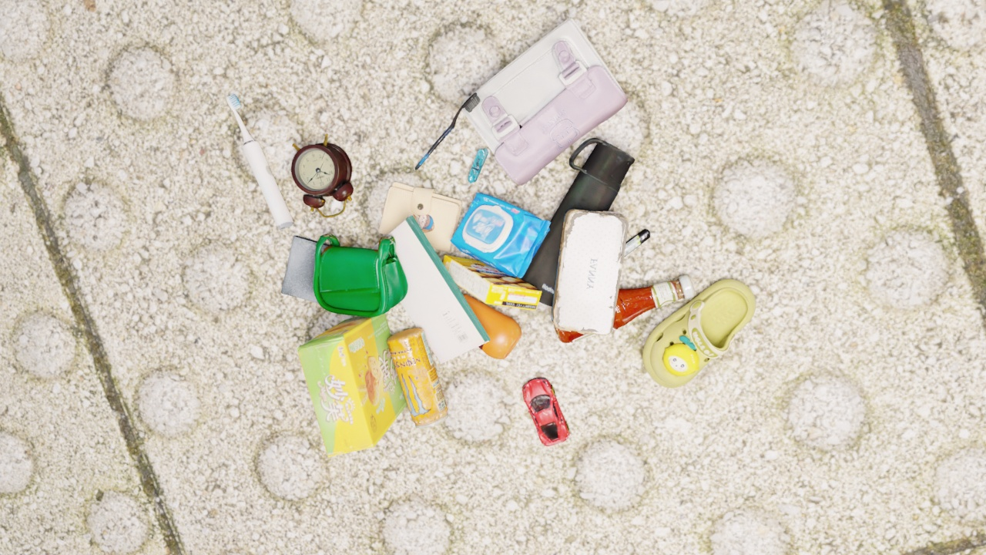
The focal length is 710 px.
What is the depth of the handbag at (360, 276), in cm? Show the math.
Endpoints: (313, 279), (406, 279)
True span ≈ 13.8 cm
Apparent span = 406 - 313 = 93 px
Depth = focal length · true span / apparent span = 710 · 13.8 / 93 = 105.4 cm
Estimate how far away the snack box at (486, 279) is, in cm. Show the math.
Endpoints: (442, 262), (538, 305)
True span ≈ 14.8 cm
Apparent span = √((538 - 442)² + (305 - 262)²) = 105 px
Depth = focal length · true span / apparent span = 710 · 14.8 / 105 = 100.1 cm
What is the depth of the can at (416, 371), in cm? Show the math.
Endpoints: (402, 330), (433, 423)
True span ≈ 15.0 cm
Apparent span = √((433 - 402)² + (423 - 330)²) = 98 px
Depth = focal length · true span / apparent span = 710 · 15.0 / 98 = 108.7 cm
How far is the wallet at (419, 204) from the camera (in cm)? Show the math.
Endpoints: (384, 204), (456, 228)
True span ≈ 11.5 cm
Apparent span = √((456 - 384)² + (228 - 204)²) = 76 px
Depth = focal length · true span / apparent span = 710 · 11.5 / 76 = 107.4 cm
